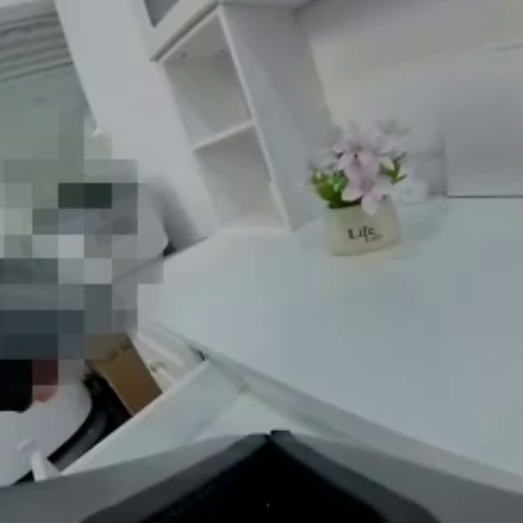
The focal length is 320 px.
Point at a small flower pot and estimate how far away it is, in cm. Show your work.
Pixel: (351, 235)
Endpoints: (328, 234), (398, 222)
Size in pixels = √((398 − 328)² + (234 − 222)²) = 71 px
Real size ≈ 11.0 cm
Depth = focal length × real size / size in pixels = 320 × 11.0 / 71 = 49.6 cm
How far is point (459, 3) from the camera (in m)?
0.440
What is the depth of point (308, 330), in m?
0.364
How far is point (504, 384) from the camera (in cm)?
21.2
